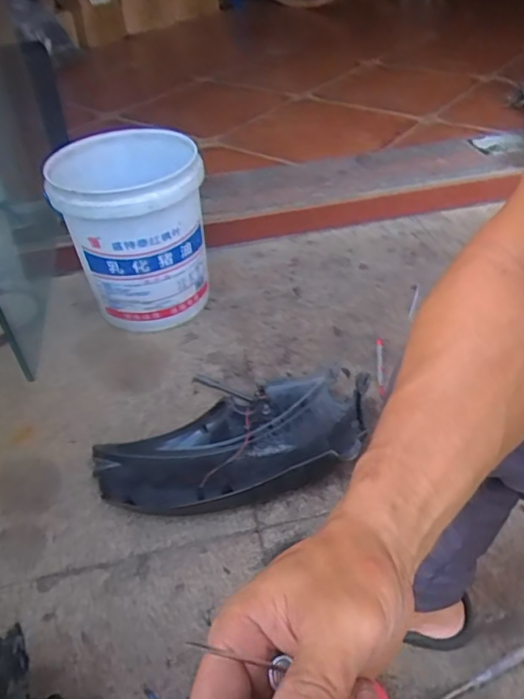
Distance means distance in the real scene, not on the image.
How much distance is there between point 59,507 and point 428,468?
71.2 cm

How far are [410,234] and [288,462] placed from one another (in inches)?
28.06

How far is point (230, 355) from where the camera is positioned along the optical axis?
106.8 cm

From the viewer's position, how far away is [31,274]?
1247 millimetres

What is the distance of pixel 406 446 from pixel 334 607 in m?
0.097

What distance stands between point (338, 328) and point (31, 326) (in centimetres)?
62.7

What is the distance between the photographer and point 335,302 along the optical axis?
1.175 metres

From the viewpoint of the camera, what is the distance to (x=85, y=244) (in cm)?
98.8

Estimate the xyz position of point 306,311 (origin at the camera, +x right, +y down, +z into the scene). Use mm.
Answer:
(95, -80, 1154)

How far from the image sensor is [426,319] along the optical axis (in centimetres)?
32.5

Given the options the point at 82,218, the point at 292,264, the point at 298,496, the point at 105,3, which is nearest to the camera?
the point at 298,496

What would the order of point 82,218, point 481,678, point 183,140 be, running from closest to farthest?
point 481,678
point 82,218
point 183,140

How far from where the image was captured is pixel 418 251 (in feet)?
4.118

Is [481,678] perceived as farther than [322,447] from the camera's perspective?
No

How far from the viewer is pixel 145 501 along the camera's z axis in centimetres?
83.6

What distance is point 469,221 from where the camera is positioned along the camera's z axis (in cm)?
136.5

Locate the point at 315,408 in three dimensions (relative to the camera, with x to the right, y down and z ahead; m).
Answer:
(0.094, 0.102, 0.946)

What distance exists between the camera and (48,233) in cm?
123.3

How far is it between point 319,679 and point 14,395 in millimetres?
928

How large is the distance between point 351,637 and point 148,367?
882 mm

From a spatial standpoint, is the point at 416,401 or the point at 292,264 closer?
the point at 416,401

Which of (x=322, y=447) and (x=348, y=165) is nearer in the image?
(x=322, y=447)

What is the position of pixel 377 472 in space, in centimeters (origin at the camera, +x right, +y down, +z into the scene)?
(5.7, 6.1, 27.0)
